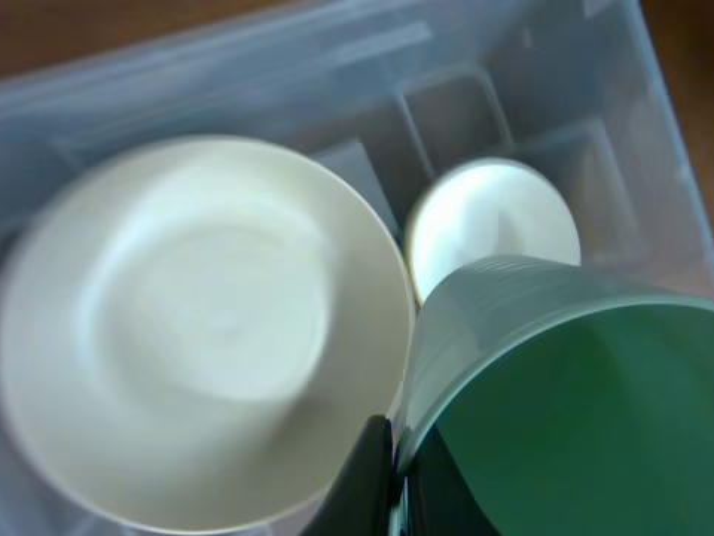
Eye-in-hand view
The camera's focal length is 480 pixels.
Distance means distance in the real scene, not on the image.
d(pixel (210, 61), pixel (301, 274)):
13.8 cm
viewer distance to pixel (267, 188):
28.1 cm
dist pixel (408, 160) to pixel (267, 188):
11.9 cm
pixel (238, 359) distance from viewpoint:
30.6 cm
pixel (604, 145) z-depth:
29.5 cm
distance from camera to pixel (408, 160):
35.3 cm
